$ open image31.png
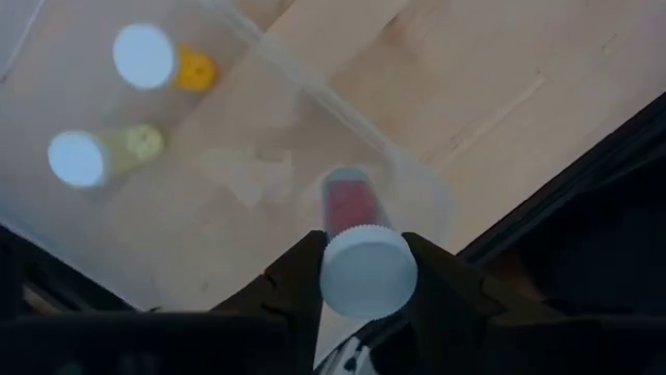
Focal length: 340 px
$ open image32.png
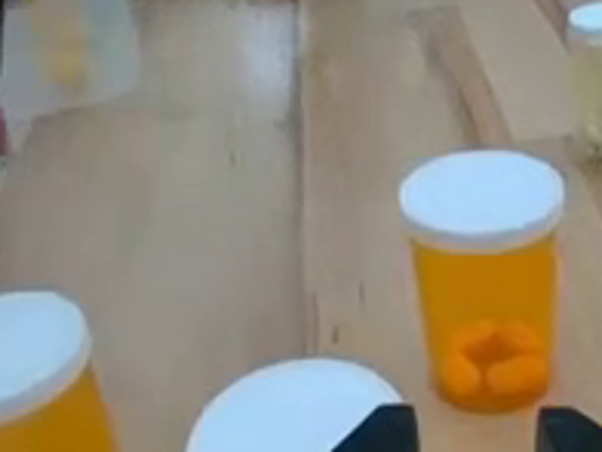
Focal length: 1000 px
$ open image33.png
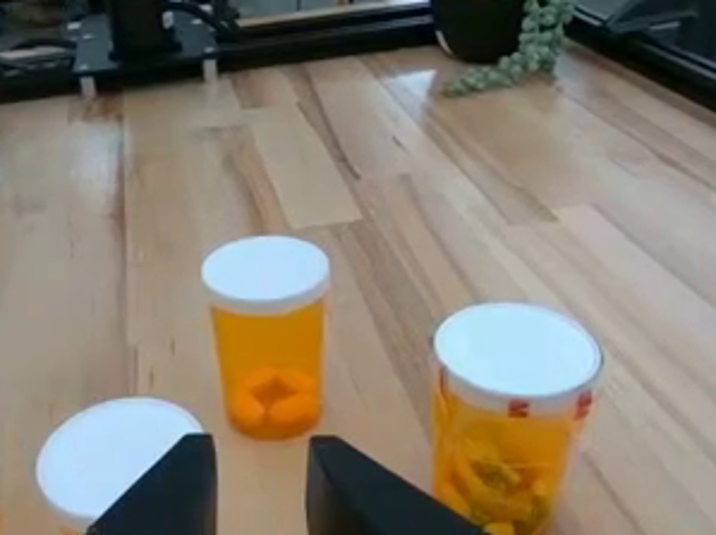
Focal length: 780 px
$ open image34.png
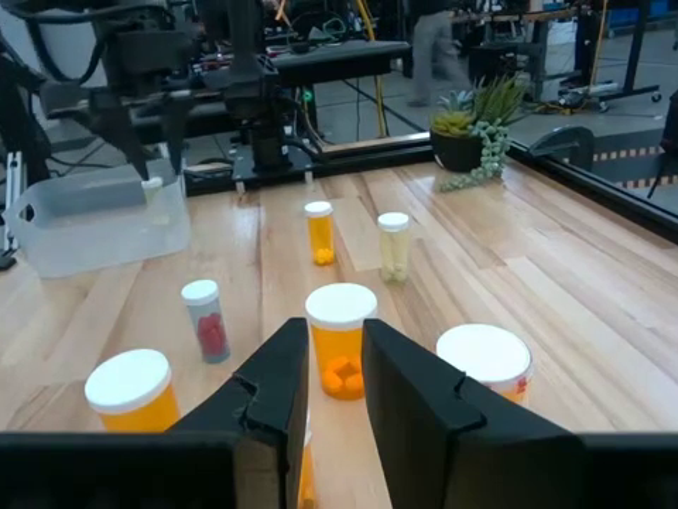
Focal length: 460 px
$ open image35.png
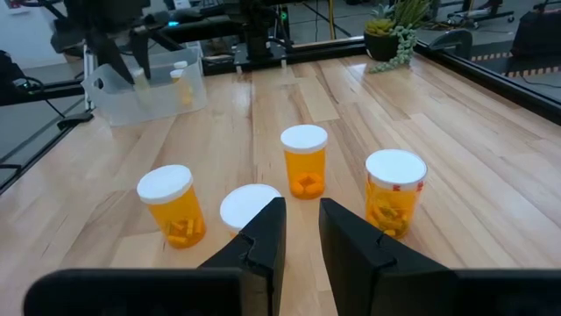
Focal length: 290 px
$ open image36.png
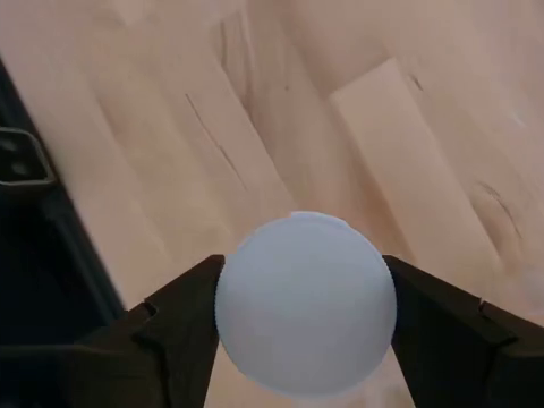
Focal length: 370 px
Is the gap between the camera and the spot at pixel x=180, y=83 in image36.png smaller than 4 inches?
No
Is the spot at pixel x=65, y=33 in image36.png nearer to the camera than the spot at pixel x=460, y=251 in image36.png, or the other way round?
spot at pixel x=460, y=251 in image36.png
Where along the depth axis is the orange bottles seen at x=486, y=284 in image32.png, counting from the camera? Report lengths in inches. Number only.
10.5
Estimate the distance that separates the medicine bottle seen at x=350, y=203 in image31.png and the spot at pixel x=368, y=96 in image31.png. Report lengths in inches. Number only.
5.1
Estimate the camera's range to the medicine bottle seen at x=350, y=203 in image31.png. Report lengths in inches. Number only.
4.2
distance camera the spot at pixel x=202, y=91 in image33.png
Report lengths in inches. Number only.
26.2
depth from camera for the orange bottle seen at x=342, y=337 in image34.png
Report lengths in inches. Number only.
11.0
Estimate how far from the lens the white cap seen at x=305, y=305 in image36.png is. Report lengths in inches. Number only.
3.5
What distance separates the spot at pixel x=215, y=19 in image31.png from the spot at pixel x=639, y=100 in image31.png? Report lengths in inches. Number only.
11.0
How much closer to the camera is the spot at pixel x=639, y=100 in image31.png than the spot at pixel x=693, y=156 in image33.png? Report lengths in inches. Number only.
12.2
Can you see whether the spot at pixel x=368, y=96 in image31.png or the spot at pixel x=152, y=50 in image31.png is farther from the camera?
spot at pixel x=368, y=96 in image31.png
